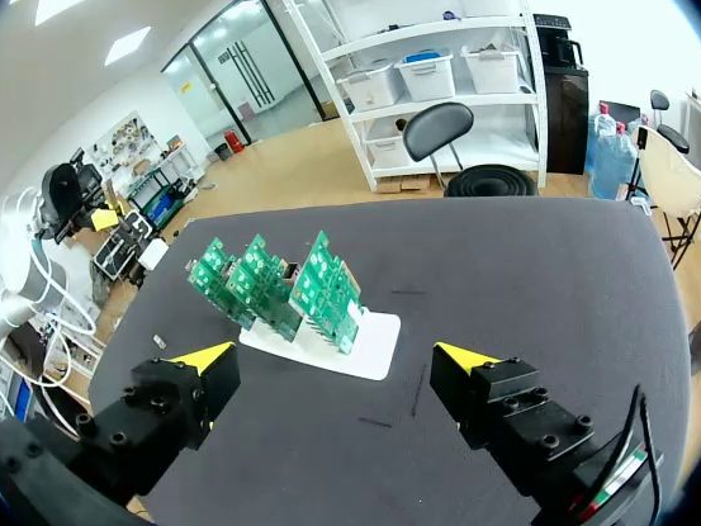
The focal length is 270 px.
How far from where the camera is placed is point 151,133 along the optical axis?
3013mm

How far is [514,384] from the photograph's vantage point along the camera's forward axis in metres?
0.067

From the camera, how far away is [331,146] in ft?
8.470

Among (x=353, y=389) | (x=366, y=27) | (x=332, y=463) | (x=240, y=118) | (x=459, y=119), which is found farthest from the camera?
(x=240, y=118)

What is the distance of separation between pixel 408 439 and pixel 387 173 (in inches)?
63.94

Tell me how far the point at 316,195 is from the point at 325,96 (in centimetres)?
187.0

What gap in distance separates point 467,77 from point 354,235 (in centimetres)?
146.9

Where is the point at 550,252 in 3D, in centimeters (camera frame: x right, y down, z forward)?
(25.1, -1.0, 26.7)

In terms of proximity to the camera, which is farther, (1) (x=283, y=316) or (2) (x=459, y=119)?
(2) (x=459, y=119)

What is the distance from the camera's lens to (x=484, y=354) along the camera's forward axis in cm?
23.5

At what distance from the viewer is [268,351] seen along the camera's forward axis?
1.090 ft

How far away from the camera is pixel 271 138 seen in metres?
3.706

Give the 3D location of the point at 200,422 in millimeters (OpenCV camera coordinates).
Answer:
(-48, 53, 66)

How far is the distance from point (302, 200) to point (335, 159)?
599 millimetres

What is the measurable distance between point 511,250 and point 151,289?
2.693 feet

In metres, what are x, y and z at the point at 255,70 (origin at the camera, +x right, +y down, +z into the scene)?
(-1.302, -2.653, 2.816)

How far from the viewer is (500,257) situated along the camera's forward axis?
29.6cm

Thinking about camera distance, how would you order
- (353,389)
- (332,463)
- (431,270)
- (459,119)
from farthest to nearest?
(459,119), (431,270), (353,389), (332,463)

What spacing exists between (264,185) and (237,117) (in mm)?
2004

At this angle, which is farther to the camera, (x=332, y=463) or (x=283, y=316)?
(x=283, y=316)

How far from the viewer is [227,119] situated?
359.3 cm

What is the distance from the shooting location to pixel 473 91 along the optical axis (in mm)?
1069

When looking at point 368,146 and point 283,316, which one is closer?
point 283,316
